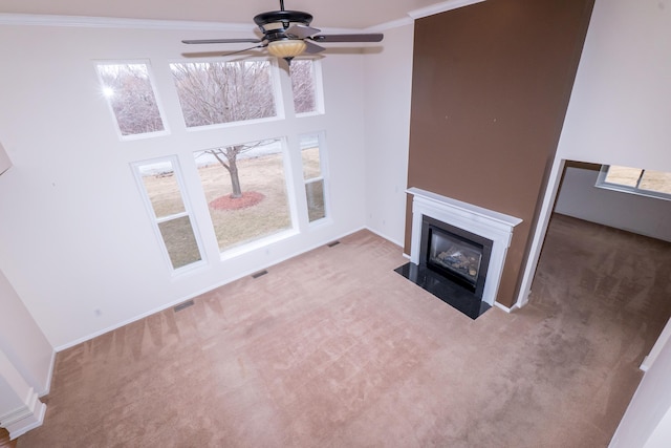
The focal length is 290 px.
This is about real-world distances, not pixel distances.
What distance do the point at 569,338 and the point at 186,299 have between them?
5.23 meters

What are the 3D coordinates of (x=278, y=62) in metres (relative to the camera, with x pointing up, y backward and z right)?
(2.36, -4.16, -0.83)

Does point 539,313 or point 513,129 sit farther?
point 539,313

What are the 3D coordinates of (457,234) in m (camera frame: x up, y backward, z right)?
(-0.15, -4.17, 1.79)

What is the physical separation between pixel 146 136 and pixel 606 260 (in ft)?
23.6

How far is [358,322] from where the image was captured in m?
3.82

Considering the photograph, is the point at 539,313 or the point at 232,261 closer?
the point at 539,313

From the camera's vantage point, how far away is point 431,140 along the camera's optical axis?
412 centimetres

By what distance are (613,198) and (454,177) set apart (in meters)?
4.22

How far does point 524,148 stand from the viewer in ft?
10.4

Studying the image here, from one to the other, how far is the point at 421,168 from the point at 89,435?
196 inches

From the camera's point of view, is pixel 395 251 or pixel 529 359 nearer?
pixel 529 359

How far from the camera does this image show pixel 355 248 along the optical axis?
18.3 feet

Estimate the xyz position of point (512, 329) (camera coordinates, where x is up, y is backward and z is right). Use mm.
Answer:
(-1329, -3580, 2218)

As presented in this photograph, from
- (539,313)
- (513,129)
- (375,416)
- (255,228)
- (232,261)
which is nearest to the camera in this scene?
(375,416)

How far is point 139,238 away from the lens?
3840 millimetres

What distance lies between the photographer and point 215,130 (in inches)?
156

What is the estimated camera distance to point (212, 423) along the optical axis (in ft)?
9.08

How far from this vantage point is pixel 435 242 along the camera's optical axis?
184 inches

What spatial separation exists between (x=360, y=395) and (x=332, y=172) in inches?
144

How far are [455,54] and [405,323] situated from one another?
11.3 ft

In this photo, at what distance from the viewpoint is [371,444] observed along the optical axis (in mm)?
2514

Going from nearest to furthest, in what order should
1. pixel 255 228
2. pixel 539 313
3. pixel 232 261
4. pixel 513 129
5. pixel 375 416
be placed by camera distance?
pixel 375 416, pixel 513 129, pixel 539 313, pixel 232 261, pixel 255 228
